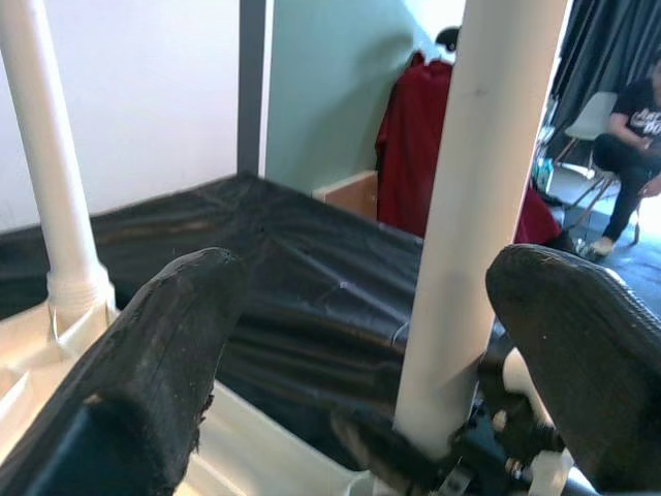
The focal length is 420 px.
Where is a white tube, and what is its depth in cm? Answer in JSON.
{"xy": [508, 43], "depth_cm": 15.7}
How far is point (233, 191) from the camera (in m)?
0.864
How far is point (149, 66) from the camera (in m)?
0.708
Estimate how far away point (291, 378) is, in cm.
41.0
